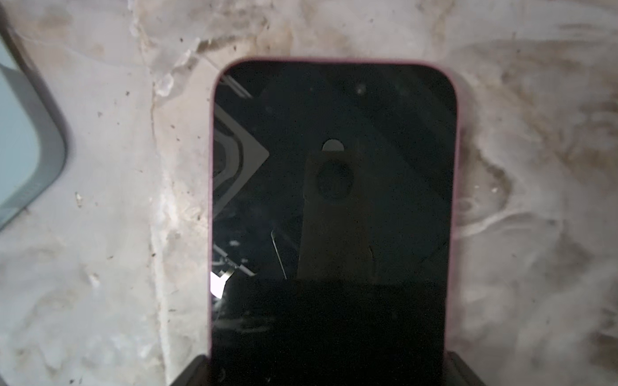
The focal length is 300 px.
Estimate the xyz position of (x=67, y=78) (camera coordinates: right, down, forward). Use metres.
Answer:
(-0.097, -0.043, 0.128)

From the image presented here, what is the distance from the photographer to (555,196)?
0.087 m

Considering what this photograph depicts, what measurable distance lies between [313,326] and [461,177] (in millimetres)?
65

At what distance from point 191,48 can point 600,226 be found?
0.485 ft

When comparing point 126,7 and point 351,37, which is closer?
point 351,37

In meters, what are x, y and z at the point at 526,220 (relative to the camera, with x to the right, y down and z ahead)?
(0.068, 0.008, 0.089)

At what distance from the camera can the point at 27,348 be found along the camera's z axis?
13.2 centimetres

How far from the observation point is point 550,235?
87 millimetres

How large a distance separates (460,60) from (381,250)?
0.206 ft

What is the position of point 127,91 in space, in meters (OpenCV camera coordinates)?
(-0.070, -0.037, 0.122)

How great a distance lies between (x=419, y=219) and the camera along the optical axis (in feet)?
0.297

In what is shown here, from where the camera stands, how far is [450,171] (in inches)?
3.53

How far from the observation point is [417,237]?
0.297 feet

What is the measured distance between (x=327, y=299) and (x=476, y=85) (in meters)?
0.079

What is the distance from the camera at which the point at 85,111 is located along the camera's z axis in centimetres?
12.6

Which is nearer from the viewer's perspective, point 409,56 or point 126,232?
point 409,56

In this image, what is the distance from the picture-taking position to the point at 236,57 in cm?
11.2

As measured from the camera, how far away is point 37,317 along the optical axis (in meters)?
0.131

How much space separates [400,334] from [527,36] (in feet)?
0.314

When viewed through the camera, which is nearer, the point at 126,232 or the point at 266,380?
the point at 266,380

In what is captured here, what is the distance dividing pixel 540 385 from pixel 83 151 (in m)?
0.182
